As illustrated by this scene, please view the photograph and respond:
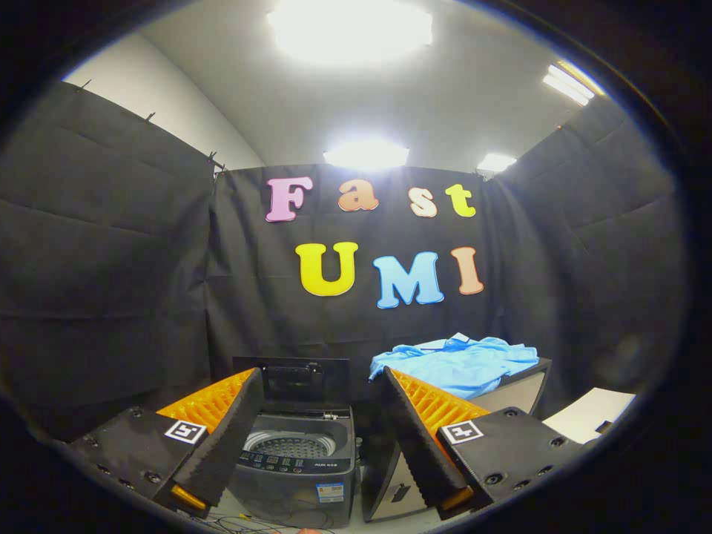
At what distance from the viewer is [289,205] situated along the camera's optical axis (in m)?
1.29

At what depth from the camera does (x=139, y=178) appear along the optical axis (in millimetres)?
658

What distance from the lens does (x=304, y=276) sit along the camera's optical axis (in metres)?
1.19

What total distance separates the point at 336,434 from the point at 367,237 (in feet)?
3.48

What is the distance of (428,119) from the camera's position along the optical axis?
2.22 m

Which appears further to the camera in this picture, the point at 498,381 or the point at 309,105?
the point at 309,105

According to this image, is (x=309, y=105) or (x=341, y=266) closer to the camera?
(x=341, y=266)

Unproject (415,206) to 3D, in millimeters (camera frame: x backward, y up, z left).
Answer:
(-1392, 415, -365)

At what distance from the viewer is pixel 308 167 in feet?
4.60

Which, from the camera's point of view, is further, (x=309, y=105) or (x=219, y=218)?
(x=309, y=105)

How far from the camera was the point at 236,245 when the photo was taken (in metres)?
1.12

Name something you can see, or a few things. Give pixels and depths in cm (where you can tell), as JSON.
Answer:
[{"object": "dark box-like stand", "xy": [519, 389]}, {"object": "light blue garment", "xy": [458, 362], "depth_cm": 48.3}, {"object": "perforated drum", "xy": [293, 444], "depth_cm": 55.3}]

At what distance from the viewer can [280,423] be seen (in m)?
0.58

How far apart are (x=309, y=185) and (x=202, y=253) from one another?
2.477ft

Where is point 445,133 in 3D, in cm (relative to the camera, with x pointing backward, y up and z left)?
(-246.6, 190.9, -117.8)

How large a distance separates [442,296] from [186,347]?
4.211ft

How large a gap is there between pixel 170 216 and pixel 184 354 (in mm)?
733

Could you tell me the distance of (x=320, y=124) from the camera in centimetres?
227.8
